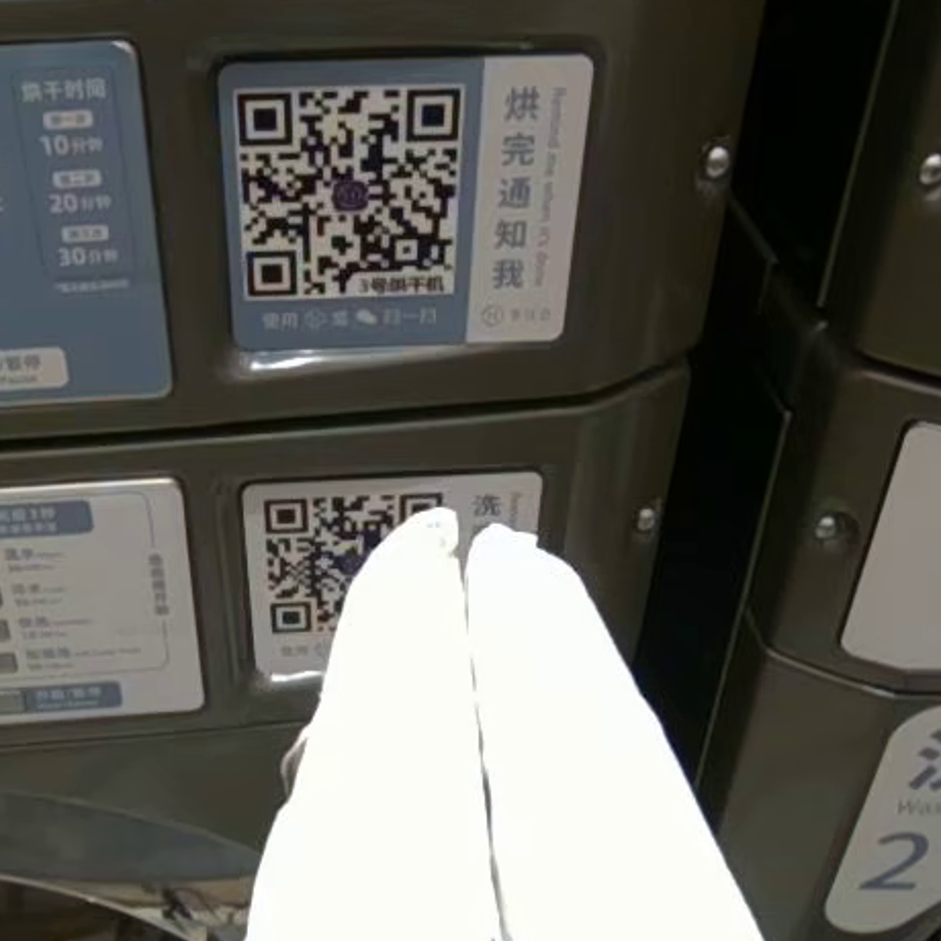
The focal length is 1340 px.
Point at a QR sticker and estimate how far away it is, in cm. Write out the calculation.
Position in the image: (350, 148)
Endpoints: (239, 195), (463, 188)
Apparent size = √((463 − 239)² + (195 − 188)²) = 224 px
Actual size ≈ 6.3 cm
Distance from the camera = focal length × actual size / apparent size = 1340 × 6.3 / 224 = 37.7 cm
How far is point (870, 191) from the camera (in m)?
0.42
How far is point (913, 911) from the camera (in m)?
0.61
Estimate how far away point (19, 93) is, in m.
0.34
